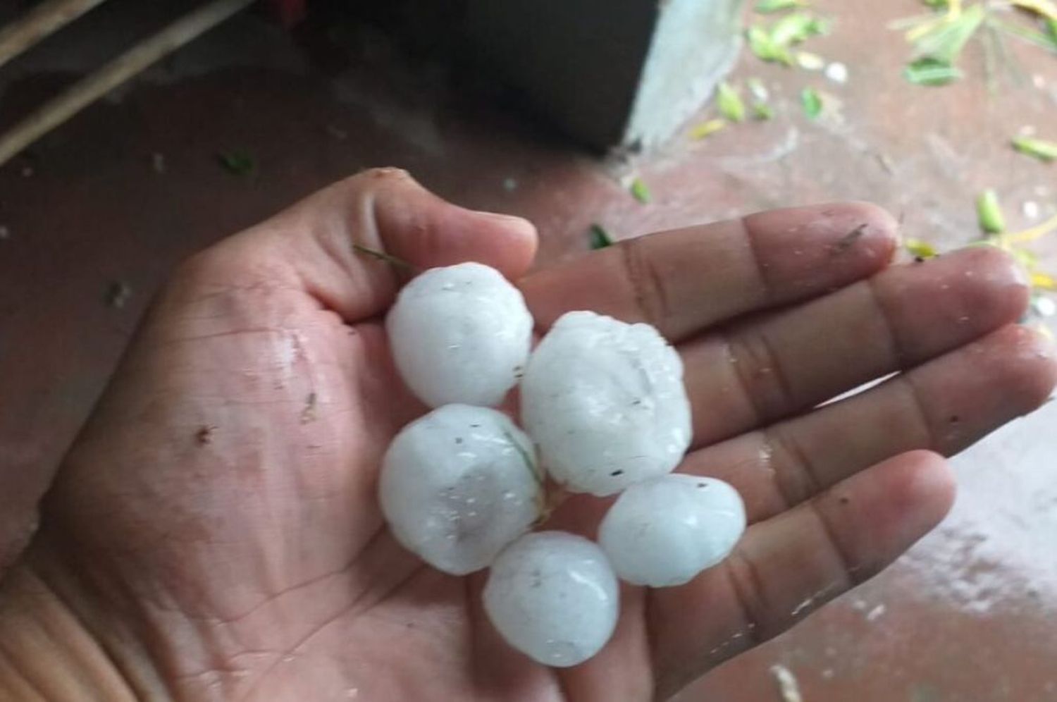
A gripper closing on the round hailstone at [606, 403] needs an opening of about 30 millimeters.
In real life, the small twig at [382, 257] is about 13 millimeters long.
From the lens, the round hailstone at [606, 403] is about 343 millimeters away.
From the lens, the small twig at [382, 257] is about 362 millimeters away.
